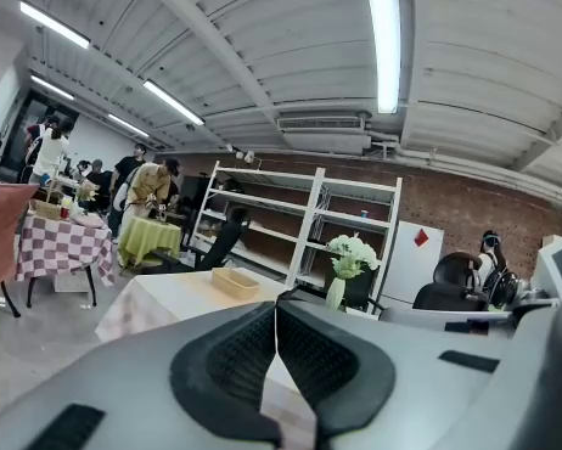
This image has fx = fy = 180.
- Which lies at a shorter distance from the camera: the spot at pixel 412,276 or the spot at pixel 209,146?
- The spot at pixel 412,276 is nearer the lens.
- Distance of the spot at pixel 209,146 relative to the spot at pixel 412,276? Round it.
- Close to 16 feet.
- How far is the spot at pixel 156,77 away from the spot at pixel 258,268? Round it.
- 12 feet or so.
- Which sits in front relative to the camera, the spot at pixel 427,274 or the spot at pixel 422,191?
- Should be the spot at pixel 427,274.
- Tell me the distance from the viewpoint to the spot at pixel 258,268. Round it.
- Around 10 feet.
